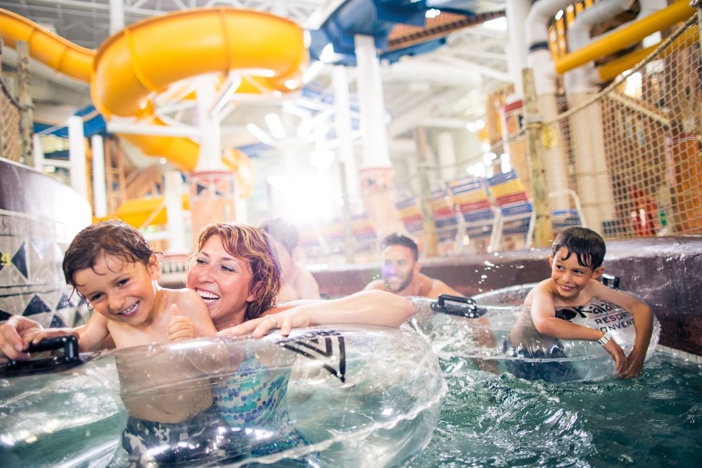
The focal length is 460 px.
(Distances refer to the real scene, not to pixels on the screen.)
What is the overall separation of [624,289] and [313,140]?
11694mm

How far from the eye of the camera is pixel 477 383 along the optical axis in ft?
7.83

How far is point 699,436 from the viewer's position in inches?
60.4

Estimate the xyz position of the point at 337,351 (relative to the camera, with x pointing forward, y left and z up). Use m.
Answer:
(1.60, 0.05, -0.41)

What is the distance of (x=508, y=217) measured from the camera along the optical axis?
5.45 meters

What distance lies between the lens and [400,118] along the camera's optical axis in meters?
19.2

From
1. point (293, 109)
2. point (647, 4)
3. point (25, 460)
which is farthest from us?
point (293, 109)

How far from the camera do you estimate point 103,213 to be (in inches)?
403

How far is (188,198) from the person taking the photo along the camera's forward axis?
491 inches

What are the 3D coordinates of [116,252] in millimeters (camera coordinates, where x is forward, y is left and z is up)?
(1365, 705, -56)

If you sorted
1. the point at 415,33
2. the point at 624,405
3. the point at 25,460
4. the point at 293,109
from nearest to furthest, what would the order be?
the point at 25,460, the point at 624,405, the point at 415,33, the point at 293,109

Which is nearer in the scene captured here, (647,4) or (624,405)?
(624,405)

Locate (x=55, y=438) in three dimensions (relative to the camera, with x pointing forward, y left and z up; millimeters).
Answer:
(1576, 1030, -713)

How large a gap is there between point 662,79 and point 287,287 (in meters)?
3.40

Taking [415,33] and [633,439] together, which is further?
[415,33]

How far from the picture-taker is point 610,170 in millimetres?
5618

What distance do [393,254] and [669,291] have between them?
1.81 meters

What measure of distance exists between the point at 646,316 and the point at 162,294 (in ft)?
7.32

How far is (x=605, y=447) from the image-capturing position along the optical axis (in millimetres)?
1514

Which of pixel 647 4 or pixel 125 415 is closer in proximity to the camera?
pixel 125 415

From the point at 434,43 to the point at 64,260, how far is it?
10572mm

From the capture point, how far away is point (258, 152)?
15970 mm

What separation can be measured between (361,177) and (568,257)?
683 cm
